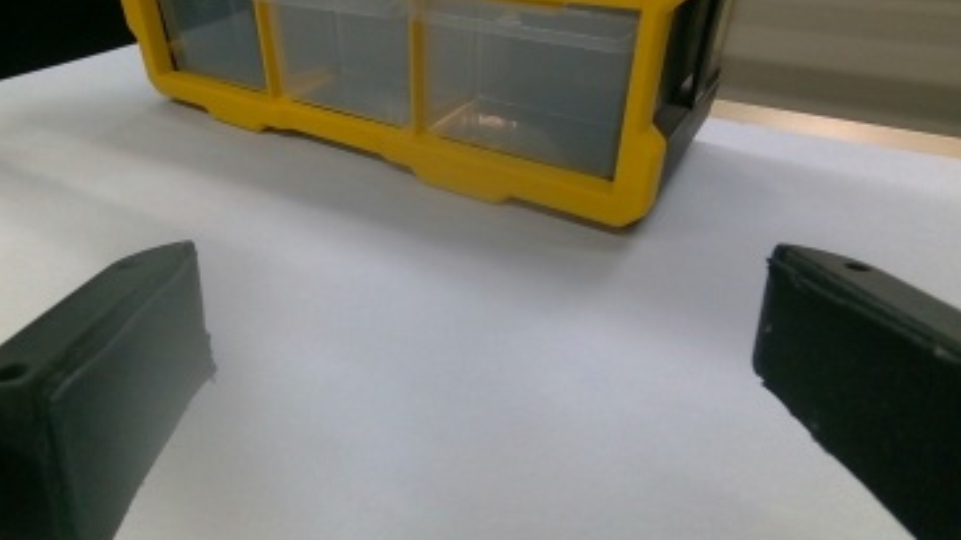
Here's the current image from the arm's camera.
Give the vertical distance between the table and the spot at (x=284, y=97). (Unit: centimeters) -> 2.4
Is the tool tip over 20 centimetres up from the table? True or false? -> False
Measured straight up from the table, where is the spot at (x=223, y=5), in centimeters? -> 7.7
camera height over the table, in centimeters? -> 15.6
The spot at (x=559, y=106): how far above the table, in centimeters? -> 5.4
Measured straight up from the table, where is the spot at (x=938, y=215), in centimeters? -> 0.0
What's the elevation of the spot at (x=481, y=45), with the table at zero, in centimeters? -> 7.7
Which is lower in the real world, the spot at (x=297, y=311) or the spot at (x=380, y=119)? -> spot at (x=297, y=311)
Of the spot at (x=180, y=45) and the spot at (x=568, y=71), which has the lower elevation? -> spot at (x=180, y=45)
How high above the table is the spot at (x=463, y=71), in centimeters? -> 6.2
